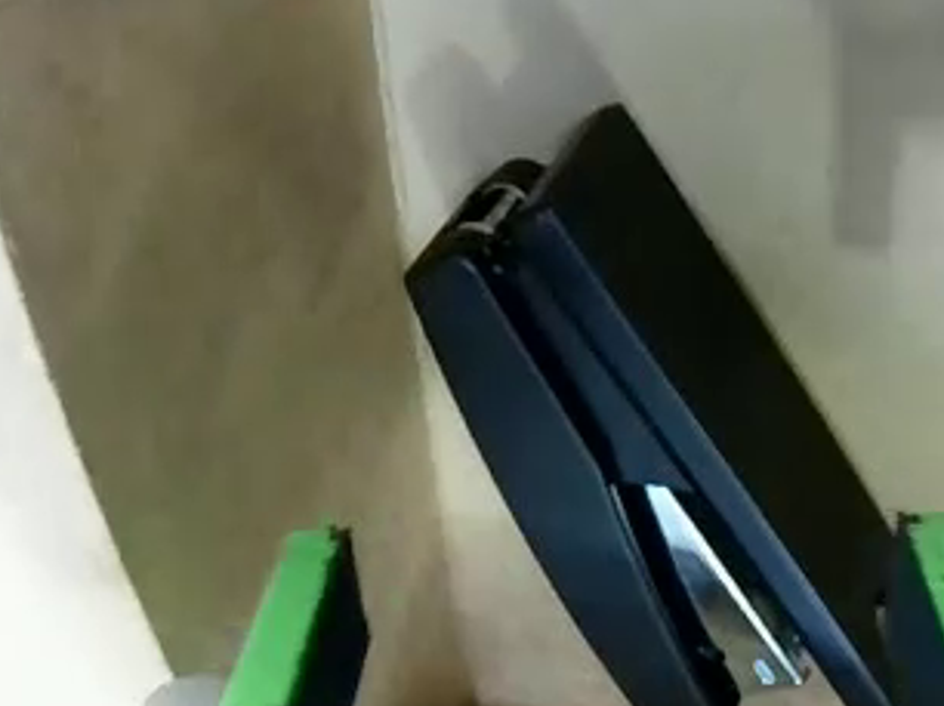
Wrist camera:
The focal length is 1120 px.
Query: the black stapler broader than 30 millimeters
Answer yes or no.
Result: Yes.
